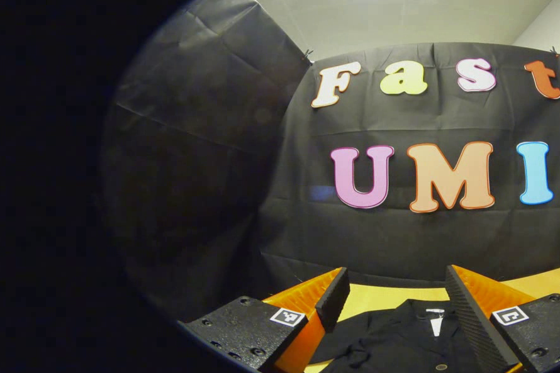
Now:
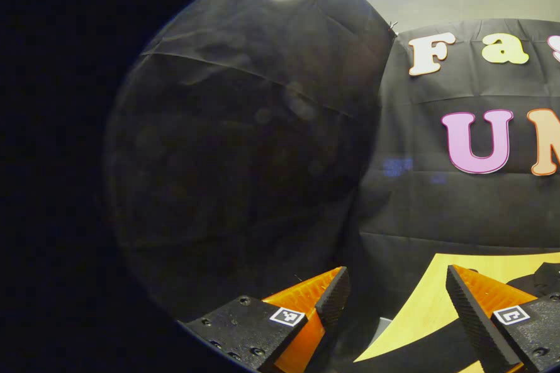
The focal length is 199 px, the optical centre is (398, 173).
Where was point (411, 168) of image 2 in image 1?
[304, 198]
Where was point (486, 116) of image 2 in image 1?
[369, 151]
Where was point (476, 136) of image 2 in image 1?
[359, 171]
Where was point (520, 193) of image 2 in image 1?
[402, 228]
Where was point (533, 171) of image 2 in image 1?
[412, 208]
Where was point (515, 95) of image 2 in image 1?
[401, 129]
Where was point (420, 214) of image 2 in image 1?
[308, 243]
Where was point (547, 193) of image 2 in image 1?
[432, 229]
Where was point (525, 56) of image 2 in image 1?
[424, 86]
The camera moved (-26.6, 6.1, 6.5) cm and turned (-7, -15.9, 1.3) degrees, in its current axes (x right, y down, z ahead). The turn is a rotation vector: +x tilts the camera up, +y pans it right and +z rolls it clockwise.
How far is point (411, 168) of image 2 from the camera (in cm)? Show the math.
Match in image 1: (304, 198)
Lens distortion: too large to triangulate
Depth by eye ≈ 90.1 cm
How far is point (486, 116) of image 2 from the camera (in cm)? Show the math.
Match in image 1: (369, 151)
Lens distortion: too large to triangulate
Depth by eye ≈ 74.2 cm
